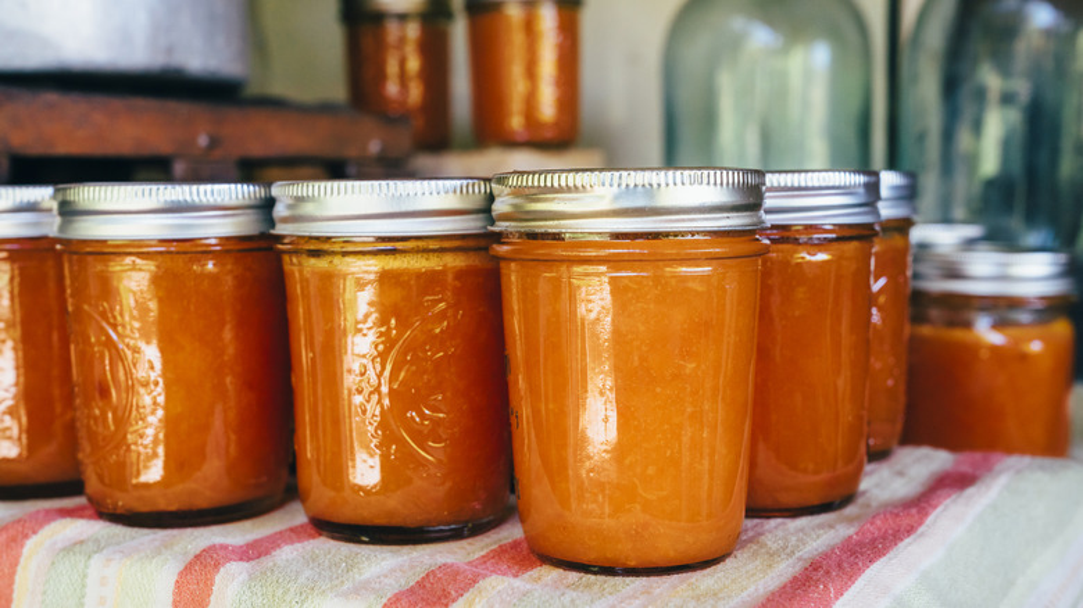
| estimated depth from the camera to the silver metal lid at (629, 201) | 392 millimetres |
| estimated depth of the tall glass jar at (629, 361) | 401 millimetres |
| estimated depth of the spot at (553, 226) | 401 millimetres |
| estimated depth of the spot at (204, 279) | 460 millimetres |
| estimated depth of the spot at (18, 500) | 508 millimetres |
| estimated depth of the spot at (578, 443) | 408 millimetres |
